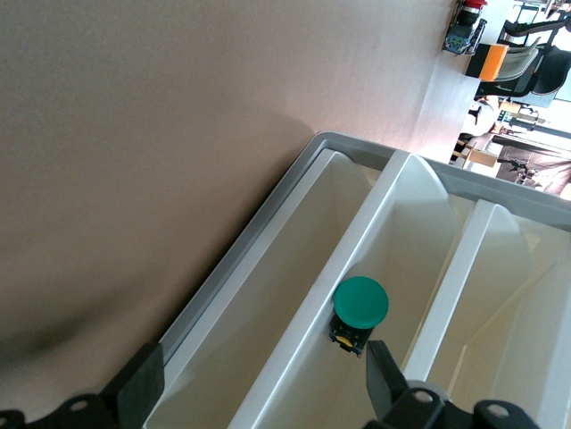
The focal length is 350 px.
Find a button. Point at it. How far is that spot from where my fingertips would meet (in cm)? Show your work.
Where the fingertips would meet: pixel (266, 349), depth: about 16.4 cm
Button: pixel (359, 304), depth: about 22.4 cm
Forward = object depth - fingertip depth = 22.4 - 16.4 = 6.0 cm
Right of the fingertips: about 5.7 cm
Down from the fingertips: about -0.7 cm
Straight-line distance = sqrt(forward^2 + right^2 + down^2) = sqrt(6.0^2 + 5.7^2 + (-0.7)^2) = 8.3 cm
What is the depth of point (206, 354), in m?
0.240
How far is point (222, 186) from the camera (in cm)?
23.3
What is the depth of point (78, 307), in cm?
17.3
